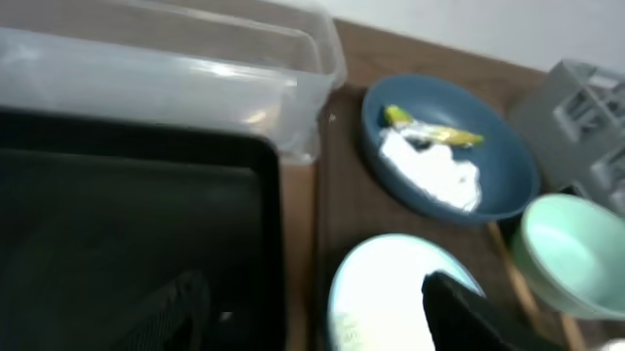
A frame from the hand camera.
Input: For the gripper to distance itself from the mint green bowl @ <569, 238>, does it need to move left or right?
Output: left
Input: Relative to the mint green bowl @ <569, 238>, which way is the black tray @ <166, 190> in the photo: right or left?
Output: left
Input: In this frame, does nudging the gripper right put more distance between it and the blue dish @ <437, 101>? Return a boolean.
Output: false
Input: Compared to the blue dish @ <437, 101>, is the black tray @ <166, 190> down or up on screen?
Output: down
